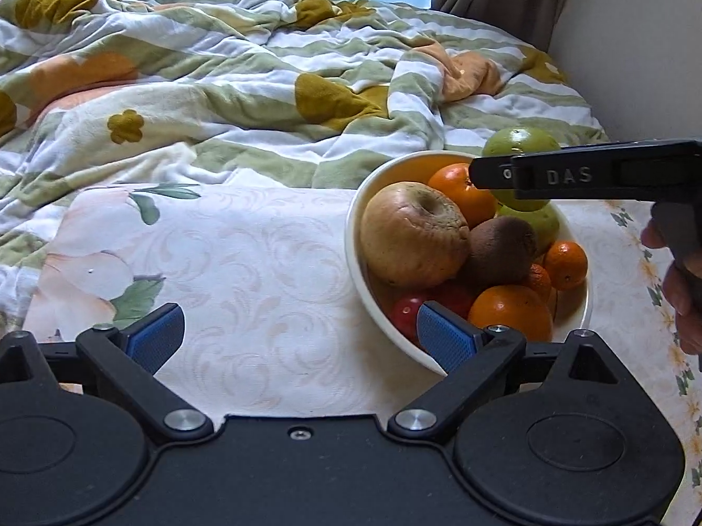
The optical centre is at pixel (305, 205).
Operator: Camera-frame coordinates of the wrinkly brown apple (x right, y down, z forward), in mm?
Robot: (63, 8, 214)
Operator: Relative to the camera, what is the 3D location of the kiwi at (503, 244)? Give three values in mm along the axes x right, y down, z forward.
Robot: (127, 16, 222)
